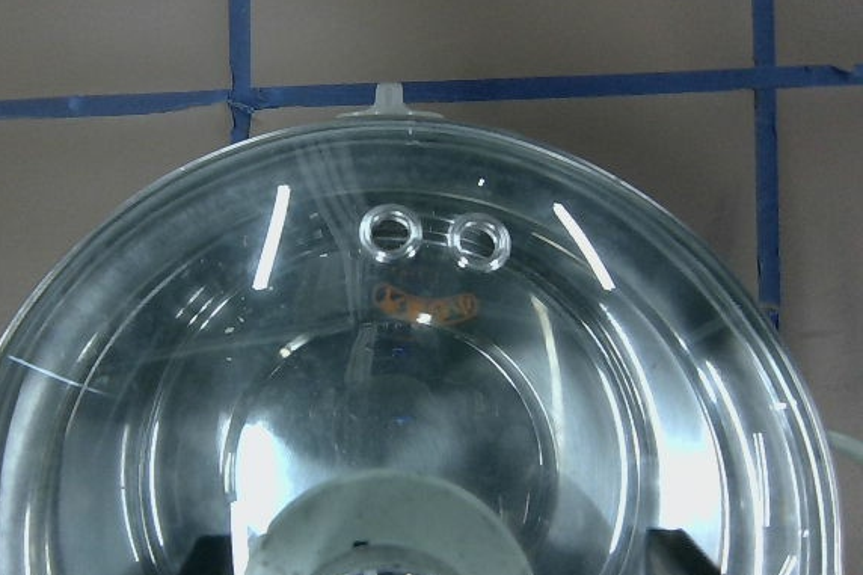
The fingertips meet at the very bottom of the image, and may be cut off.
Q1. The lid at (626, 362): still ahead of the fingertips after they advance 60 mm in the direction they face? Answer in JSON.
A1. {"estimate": true}

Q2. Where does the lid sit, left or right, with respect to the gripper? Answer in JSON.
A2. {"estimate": "right"}

